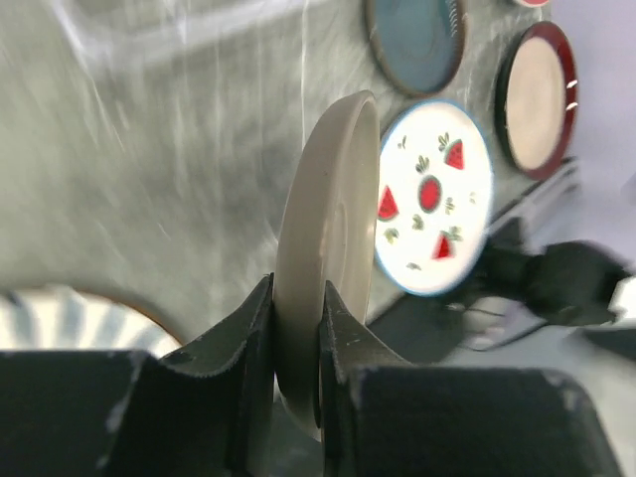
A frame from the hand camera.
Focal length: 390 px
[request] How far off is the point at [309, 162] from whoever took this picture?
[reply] 10.5 centimetres
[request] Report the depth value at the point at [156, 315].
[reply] 27.7 centimetres
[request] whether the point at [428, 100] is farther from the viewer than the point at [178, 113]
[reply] yes
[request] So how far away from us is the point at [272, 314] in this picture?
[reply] 11.0 centimetres
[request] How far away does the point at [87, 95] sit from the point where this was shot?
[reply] 23.4 centimetres
